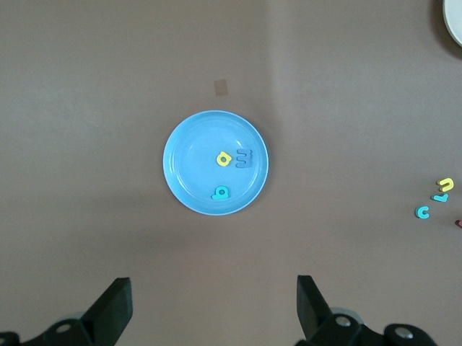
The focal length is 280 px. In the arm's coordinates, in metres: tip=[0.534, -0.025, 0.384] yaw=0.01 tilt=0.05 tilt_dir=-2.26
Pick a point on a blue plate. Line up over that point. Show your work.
Blue plate: at (215, 154)
Where the gripper would land: (235, 182)
Gap right in the image ≈ -0.036 m
Gap up in the image ≈ 0.054 m
Image right, in the arm's axes = (cos(yaw), sin(yaw)) = (cos(0.01), sin(0.01)) = (1.000, 0.010)
Image up, in the arm's axes = (-sin(yaw), cos(yaw)) = (-0.010, 1.000)
Move = gap right × image right + gap up × image up = -0.036 × (1.000, 0.010) + 0.054 × (-0.010, 1.000) = (-0.037, 0.054) m
New position = tip + move = (0.534, -0.025) + (-0.037, 0.054) = (0.497, 0.029) m
Distance to move = √((-0.037)² + 0.054²) = 0.065 m
Lined up before moving (within 0.02 m)? 0.065 ≥ 0.02, so no
